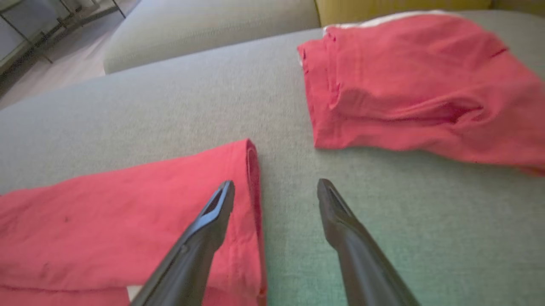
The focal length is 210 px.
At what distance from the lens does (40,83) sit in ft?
4.76

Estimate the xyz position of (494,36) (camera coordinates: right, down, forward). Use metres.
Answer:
(0.180, -0.108, 0.158)

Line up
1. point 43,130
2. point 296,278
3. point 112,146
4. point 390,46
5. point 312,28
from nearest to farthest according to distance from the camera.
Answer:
point 296,278 → point 390,46 → point 112,146 → point 43,130 → point 312,28

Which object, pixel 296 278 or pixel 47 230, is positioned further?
pixel 47 230

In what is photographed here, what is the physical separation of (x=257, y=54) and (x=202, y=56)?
3.63 inches

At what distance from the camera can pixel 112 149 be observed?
21.9 cm

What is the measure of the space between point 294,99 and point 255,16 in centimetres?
35.6

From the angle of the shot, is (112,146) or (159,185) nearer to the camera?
(159,185)

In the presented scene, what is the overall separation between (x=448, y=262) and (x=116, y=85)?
429 millimetres

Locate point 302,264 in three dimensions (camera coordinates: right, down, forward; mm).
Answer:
(19, 59, 130)

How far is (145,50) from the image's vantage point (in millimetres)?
483

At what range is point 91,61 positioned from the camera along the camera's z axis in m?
1.42

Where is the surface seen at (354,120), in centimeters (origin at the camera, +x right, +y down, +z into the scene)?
(5.7, -3.5, 14.7)

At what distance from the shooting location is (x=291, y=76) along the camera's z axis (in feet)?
0.74

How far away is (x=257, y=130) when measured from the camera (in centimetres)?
19.0

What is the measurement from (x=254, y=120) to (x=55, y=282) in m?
0.19

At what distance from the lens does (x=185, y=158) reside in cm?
17.3

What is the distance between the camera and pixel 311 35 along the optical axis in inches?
11.38

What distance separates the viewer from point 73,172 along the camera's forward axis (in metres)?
0.21

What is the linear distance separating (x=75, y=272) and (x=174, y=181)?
86 millimetres

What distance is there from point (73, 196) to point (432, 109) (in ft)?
0.92

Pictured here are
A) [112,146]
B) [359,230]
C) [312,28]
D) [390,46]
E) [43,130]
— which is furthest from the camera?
[312,28]
